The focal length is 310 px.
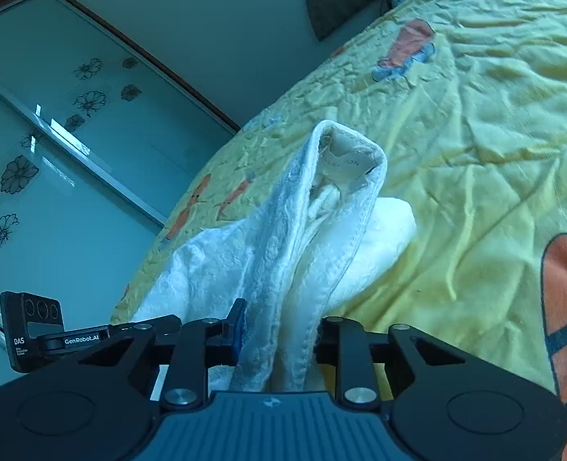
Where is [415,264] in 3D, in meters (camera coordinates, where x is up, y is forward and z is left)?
(-0.017, 0.148, -0.068)

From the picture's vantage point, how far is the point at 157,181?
4.157 ft

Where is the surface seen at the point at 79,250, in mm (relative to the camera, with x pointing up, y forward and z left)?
(-74, 967, 762)

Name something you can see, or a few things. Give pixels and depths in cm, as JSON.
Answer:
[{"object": "waistband", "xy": [349, 157], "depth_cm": 12.6}, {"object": "pants", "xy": [295, 247], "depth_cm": 11.5}, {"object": "bedspread", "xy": [480, 144], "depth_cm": 15.4}]

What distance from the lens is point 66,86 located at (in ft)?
3.442

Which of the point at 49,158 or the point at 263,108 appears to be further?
the point at 263,108

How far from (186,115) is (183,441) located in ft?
5.501

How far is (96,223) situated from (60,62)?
88.9 centimetres

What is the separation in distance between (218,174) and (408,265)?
60.8 centimetres

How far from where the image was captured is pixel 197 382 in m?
0.061

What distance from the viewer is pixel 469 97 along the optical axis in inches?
7.21

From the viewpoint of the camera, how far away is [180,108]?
4.899 ft

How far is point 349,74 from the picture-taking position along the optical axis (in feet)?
1.448

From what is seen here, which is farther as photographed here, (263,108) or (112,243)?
(263,108)

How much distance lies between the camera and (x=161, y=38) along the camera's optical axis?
1.360 meters

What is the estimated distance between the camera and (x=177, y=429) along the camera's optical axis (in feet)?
0.148

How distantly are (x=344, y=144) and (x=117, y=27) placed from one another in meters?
1.921

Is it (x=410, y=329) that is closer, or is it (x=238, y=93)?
(x=410, y=329)
